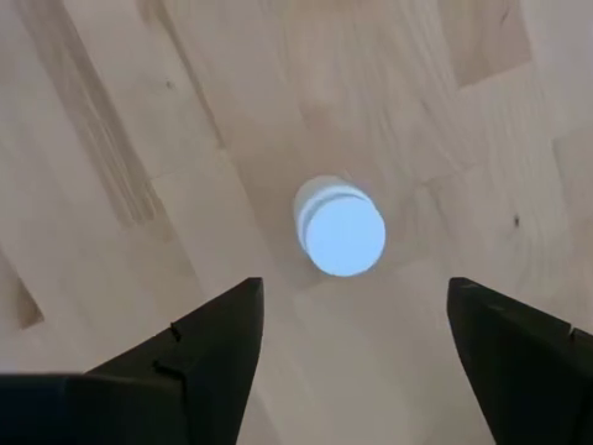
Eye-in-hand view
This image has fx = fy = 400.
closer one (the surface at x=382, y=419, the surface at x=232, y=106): The surface at x=232, y=106
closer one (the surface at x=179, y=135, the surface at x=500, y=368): The surface at x=500, y=368
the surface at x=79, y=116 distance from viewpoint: 9in
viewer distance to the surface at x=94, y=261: 9in
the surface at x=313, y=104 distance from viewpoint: 9in
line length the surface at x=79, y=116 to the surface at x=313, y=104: 5in
